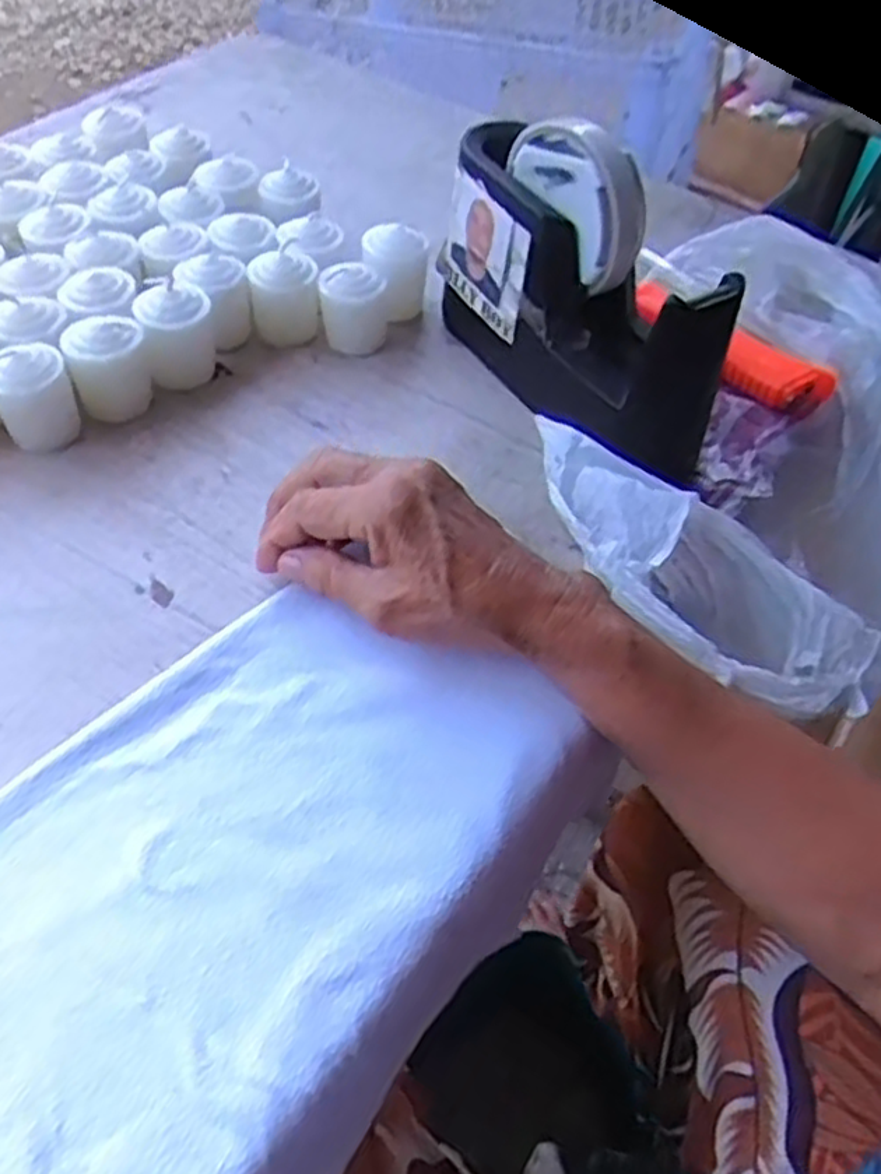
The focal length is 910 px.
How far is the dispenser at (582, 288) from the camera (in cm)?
45.8
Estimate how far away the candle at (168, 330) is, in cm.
49.0
